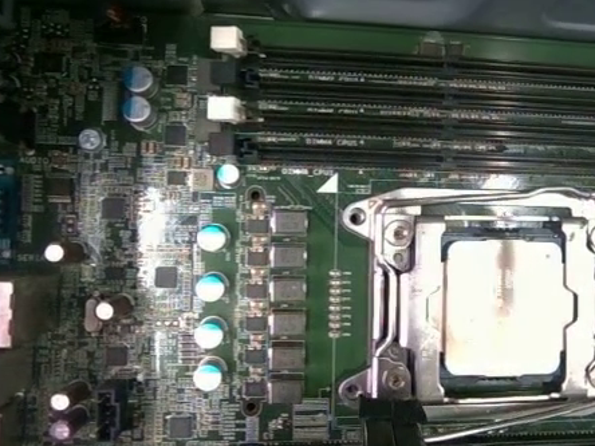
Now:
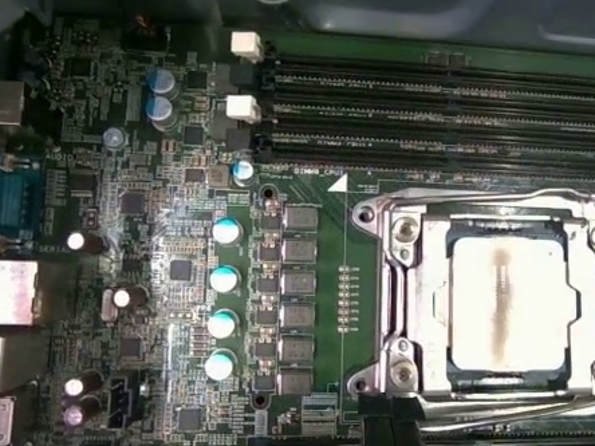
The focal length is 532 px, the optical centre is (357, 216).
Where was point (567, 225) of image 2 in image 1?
[566, 225]
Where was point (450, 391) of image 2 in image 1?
[443, 396]
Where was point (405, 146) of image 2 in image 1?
[398, 143]
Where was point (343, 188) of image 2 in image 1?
[334, 188]
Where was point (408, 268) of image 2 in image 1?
[401, 272]
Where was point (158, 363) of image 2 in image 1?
[146, 372]
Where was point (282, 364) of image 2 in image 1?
[272, 372]
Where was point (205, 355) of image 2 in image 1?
[194, 363]
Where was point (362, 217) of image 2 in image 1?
[353, 219]
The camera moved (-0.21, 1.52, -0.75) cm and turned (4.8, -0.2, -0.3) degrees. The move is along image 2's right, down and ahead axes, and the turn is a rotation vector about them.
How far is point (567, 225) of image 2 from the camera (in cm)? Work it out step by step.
In image 1: (566, 225)
Lens distortion: small
Corrected for the turn = (566, 225) rotated by (-4.8, 0.2, 0.3) degrees = (569, 271)
Parallax in y = 271 - 225 = 46 px
Pixels from centre = 271 - 216 = 55 px
Depth = (focal length · move down - pixels from centre · move ahead) / parallax = (532 · 1.52 - 55 · (-0.75)) / 46 = (808.64 - (-41.25)) / 46 = 849.89 / 46 = 18.5 cm
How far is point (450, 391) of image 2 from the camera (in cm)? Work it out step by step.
In image 1: (443, 396)
Lens distortion: small
Corrected for the turn = (443, 396) rotated by (-4.8, 0.2, 0.3) degrees = (447, 448)
Parallax in y = 448 - 391 = 57 px
Pixels from centre = 448 - 216 = 232 px
Depth = (focal length · move down - pixels from centre · move ahead) / parallax = (532 · 1.52 - 232 · (-0.75)) / 57 = (808.64 - (-174)) / 57 = 982.64 / 57 = 17.2 cm
